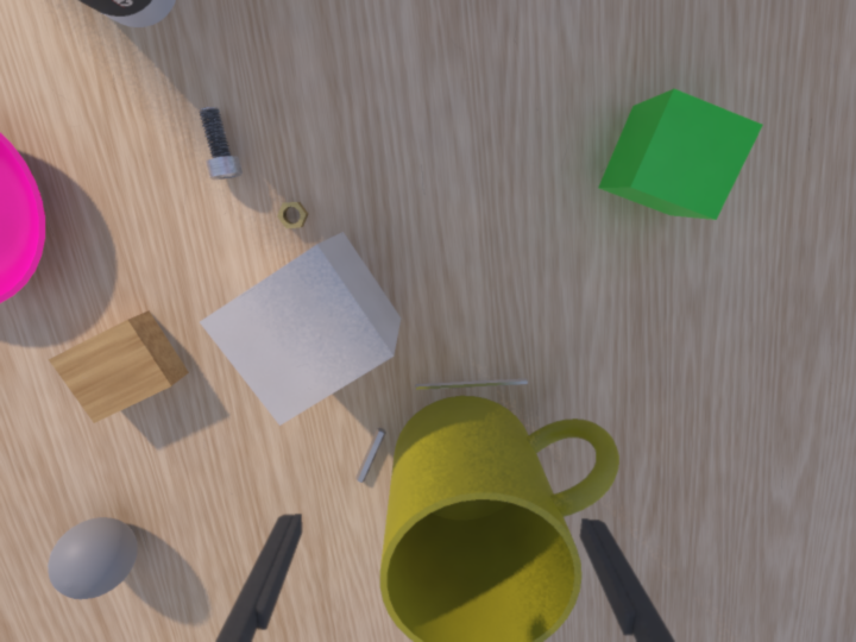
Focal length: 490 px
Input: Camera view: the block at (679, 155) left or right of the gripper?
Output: right
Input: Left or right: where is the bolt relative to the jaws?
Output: left
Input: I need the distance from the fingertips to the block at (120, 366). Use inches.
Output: 8.2 inches
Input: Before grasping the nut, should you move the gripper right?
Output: no
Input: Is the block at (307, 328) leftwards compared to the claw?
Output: yes
